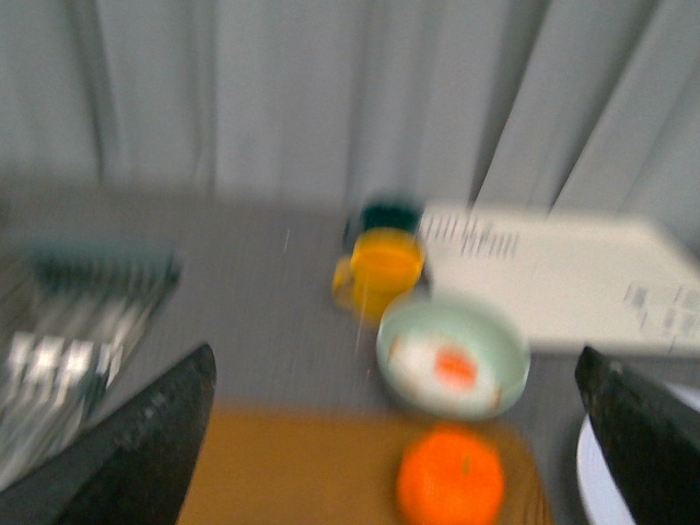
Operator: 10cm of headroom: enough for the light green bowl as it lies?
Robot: yep
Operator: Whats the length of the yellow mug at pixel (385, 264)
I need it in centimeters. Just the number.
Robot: 11.2
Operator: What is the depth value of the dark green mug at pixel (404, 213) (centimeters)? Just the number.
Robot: 53.1
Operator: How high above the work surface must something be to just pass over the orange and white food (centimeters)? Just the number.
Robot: 3.7
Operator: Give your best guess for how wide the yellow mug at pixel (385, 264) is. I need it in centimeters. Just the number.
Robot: 7.1
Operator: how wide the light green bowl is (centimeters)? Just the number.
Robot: 13.3
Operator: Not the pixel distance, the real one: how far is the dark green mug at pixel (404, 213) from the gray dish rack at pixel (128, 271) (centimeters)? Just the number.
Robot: 33.9
